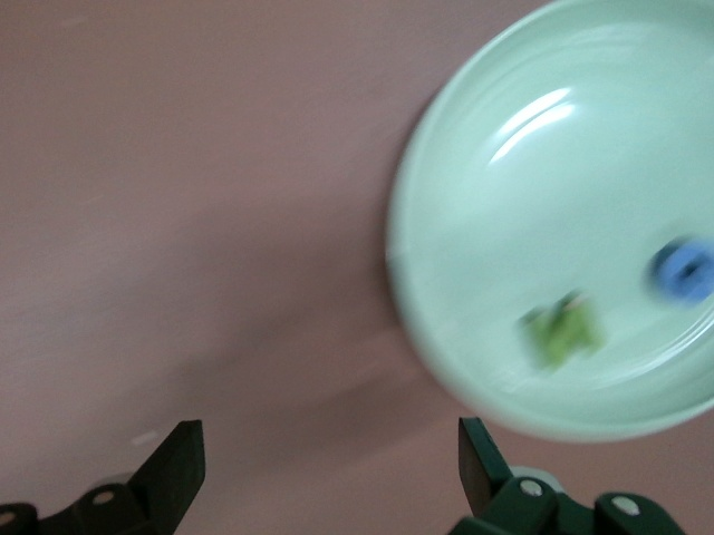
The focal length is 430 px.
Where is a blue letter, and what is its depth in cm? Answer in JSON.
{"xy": [682, 271], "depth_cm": 21.1}
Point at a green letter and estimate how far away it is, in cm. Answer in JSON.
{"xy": [563, 330], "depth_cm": 22.0}
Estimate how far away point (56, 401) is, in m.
0.232
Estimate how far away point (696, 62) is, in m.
0.193
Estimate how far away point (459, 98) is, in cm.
18.9
